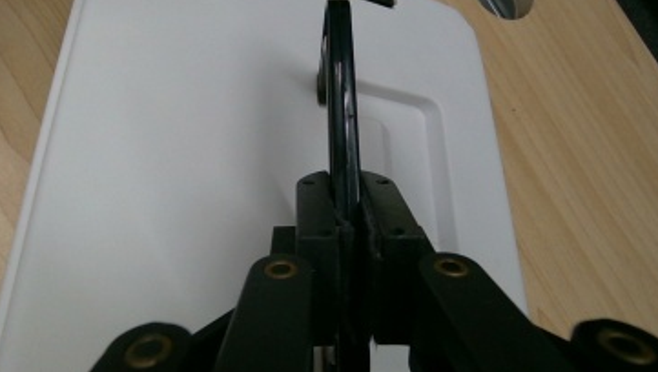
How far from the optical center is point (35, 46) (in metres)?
0.17

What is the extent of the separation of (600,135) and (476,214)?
11.6 cm

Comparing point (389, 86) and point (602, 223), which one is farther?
point (602, 223)

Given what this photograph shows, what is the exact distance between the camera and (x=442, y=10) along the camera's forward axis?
0.795 feet

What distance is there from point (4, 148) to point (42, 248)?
0.05 m

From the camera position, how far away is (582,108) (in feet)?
0.87

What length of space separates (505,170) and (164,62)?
19.3 cm

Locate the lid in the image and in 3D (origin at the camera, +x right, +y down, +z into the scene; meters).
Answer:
[188,141], at (-0.063, -0.020, 0.175)

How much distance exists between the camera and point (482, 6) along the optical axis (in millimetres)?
256

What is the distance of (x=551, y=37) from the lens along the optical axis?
268mm

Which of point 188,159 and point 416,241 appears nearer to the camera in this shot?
point 416,241

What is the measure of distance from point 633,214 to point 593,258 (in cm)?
4.7

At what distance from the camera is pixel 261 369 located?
0.165 feet

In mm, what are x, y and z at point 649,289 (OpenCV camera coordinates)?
(195, 63, 252)

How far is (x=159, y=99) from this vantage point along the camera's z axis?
0.17 meters

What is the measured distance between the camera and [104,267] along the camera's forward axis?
149 mm

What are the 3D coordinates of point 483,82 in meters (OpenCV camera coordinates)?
(0.092, -0.061, 0.239)
